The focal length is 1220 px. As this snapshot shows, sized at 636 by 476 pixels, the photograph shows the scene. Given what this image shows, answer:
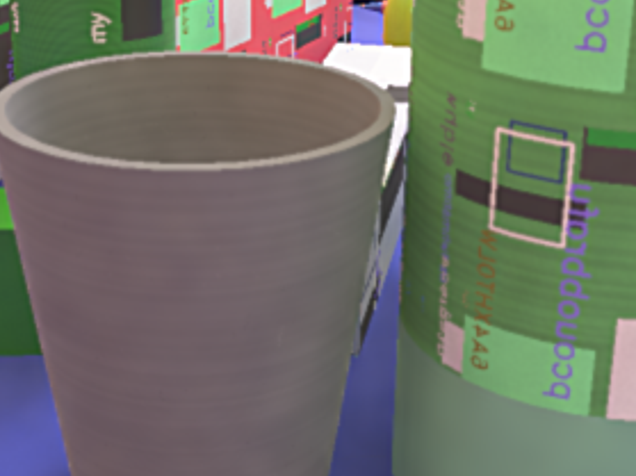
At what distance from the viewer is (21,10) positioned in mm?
364

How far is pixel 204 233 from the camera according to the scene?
0.700 feet

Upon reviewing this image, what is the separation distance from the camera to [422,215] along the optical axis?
0.787 ft

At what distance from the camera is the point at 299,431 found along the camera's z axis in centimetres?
24.7

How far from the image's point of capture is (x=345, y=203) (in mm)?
226

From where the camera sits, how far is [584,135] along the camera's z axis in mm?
206

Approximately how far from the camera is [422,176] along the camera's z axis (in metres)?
0.24
